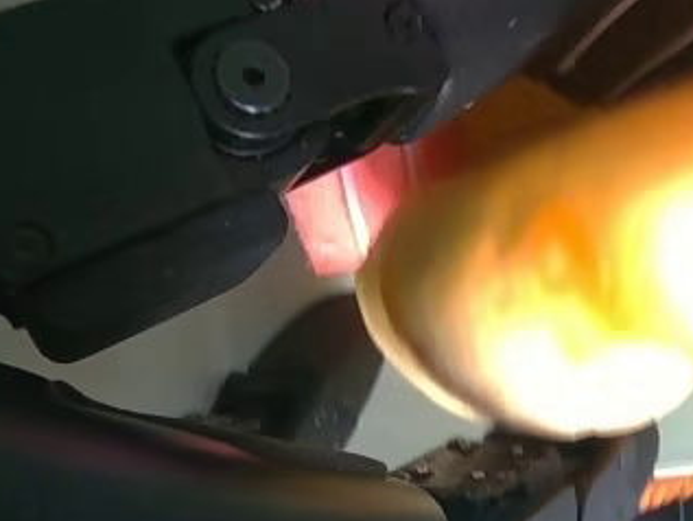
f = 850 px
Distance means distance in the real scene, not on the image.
point (29,195) distance from point (600,311): 62 millimeters
depth reading for point (22,406): 57 millimeters
point (64,220) depth value: 70 millimeters
measured depth of point (497,29): 94 millimeters
point (534,513) depth: 95 millimeters
